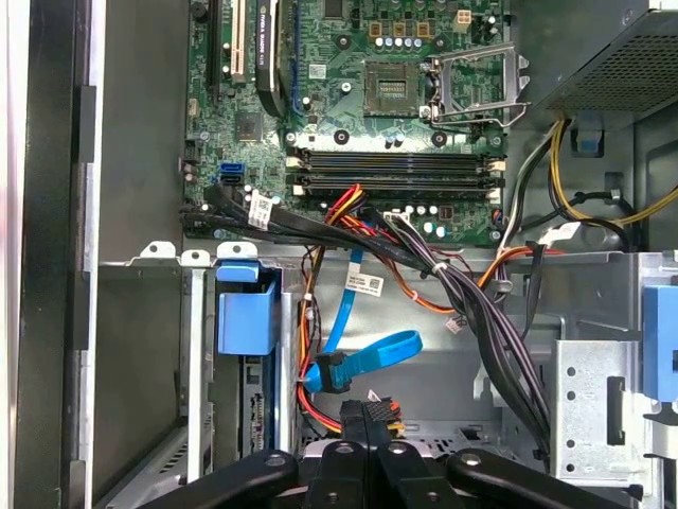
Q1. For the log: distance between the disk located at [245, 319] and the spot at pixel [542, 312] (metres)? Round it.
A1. 0.18 metres

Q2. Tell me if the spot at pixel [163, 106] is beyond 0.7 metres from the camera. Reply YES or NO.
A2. NO

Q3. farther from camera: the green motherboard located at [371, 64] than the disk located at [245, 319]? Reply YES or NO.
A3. YES

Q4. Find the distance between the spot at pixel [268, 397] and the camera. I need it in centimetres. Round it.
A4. 19 centimetres

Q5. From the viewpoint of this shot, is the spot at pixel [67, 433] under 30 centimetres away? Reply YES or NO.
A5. YES

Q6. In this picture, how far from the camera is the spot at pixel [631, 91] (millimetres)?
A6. 261 millimetres

